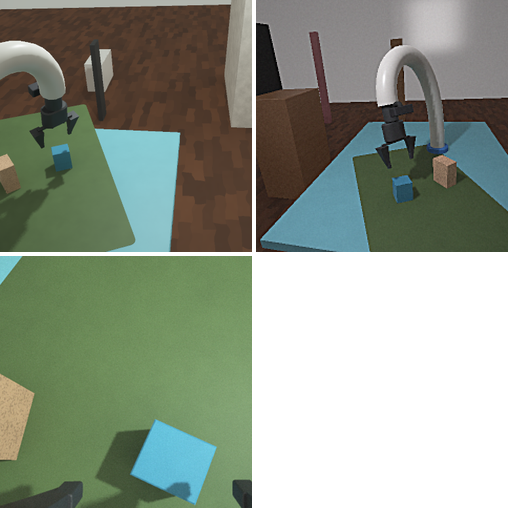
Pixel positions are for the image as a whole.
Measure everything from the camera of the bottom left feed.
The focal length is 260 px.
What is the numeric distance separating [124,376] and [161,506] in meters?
0.124

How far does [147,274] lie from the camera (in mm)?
297

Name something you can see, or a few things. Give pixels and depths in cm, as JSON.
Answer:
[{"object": "block", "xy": [173, 461], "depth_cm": 18.0}]

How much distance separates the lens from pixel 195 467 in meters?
0.177

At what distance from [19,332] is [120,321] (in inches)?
4.08

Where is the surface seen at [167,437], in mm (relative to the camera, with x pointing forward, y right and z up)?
(185, 29, -39)

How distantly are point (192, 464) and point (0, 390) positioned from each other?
15.2 centimetres

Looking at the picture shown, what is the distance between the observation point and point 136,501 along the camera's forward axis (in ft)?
0.759

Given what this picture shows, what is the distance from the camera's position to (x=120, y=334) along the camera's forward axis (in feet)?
0.915

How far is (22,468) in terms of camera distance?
250mm

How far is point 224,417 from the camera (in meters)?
0.244

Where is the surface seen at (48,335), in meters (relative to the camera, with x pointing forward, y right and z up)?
(0.286, -0.079, 0.048)

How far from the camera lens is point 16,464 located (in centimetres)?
25.1

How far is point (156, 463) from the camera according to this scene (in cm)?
18.1
